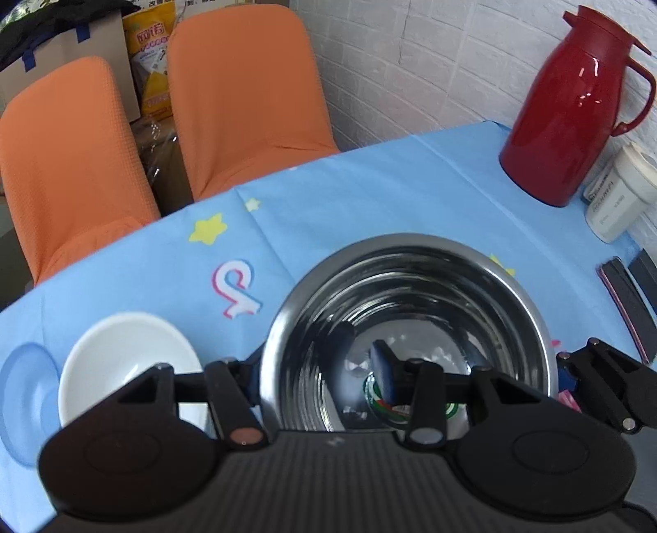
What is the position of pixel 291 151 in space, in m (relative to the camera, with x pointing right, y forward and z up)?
(-0.121, 0.734, 0.311)

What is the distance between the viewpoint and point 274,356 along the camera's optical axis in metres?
0.112

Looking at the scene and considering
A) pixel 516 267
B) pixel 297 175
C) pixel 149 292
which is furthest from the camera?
pixel 297 175

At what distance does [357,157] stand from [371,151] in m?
0.024

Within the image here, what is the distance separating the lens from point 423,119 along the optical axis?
621mm

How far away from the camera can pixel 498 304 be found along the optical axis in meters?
0.146

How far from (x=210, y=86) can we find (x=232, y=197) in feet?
1.436

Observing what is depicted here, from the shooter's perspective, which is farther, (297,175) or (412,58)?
(412,58)

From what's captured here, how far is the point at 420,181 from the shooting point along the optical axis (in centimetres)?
33.5

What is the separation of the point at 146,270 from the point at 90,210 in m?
0.475

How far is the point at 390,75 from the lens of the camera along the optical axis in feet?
2.066

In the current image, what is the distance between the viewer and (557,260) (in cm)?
29.2

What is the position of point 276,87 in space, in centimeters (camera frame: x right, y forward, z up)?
(-14.8, 61.5, 43.7)

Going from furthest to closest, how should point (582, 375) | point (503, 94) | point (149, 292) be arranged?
point (503, 94)
point (149, 292)
point (582, 375)

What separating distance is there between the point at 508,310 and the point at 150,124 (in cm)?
96.3

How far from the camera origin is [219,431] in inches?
2.38

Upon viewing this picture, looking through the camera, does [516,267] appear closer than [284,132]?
Yes

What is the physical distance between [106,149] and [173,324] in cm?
49.6

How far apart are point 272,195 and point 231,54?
1.599 feet

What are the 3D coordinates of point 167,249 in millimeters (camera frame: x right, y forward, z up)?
(-158, 251, 22)

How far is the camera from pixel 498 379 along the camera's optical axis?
8.6 cm

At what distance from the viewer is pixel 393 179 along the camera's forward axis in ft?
1.086

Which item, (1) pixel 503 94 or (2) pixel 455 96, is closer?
(1) pixel 503 94
